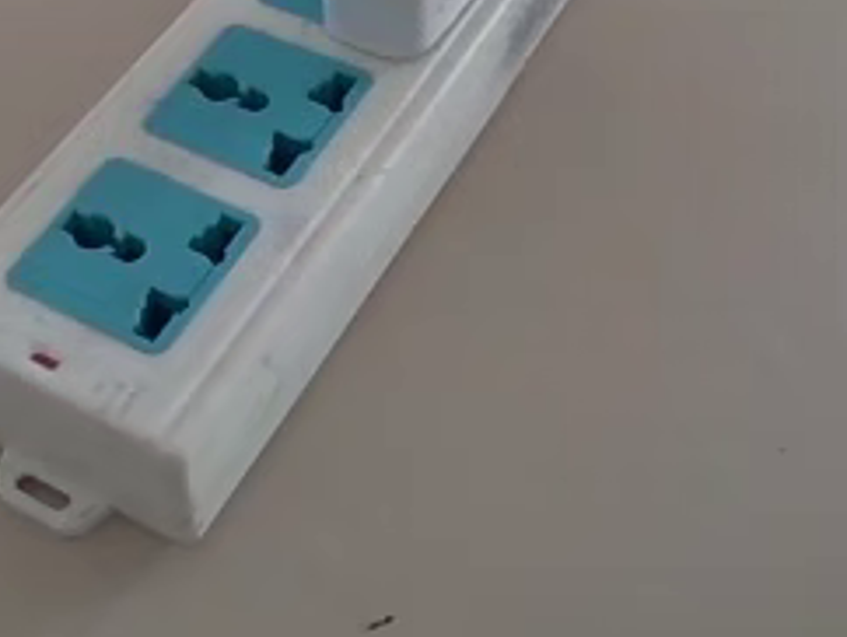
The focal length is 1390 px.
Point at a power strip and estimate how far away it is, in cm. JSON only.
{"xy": [173, 274], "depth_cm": 24.7}
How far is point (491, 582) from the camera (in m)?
0.240
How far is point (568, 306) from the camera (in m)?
0.274
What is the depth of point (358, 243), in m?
0.270
